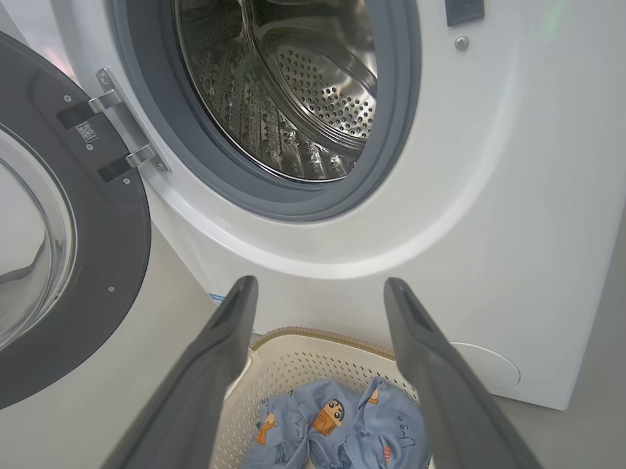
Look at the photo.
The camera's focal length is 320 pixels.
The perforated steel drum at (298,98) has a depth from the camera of 0.694m.
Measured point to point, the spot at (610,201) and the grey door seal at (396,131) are 0.160m apart.
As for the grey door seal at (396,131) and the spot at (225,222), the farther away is the spot at (225,222).
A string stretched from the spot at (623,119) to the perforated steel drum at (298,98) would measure 0.590m.
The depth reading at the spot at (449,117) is 0.254m.
